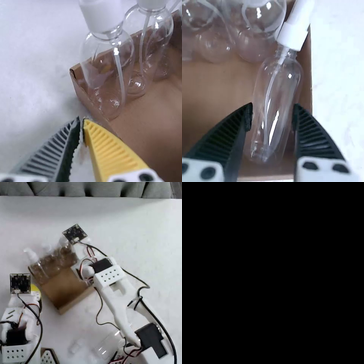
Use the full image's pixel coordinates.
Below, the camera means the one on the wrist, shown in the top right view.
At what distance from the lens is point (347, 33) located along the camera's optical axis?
0.723 ft

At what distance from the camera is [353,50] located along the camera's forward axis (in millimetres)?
220

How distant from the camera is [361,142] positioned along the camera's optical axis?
213mm

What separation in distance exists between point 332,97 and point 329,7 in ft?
0.370

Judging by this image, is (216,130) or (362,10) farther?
(362,10)

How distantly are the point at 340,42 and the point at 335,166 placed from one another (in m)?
0.177

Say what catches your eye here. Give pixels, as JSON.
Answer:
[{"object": "clear bottle", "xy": [277, 94]}]

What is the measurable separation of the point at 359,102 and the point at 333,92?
3.2 cm

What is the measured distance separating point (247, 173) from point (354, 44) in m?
0.192

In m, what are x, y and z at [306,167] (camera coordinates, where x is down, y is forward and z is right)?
(0.033, 0.077, 0.014)

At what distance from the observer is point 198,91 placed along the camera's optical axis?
196 millimetres

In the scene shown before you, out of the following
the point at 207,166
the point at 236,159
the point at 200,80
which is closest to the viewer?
the point at 207,166

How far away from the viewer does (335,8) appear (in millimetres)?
221

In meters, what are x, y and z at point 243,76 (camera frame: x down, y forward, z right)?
(-0.017, 0.202, -0.035)

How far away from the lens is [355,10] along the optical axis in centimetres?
22.3

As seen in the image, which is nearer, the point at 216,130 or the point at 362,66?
the point at 216,130

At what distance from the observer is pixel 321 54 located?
215 mm

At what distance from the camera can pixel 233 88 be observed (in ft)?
0.656
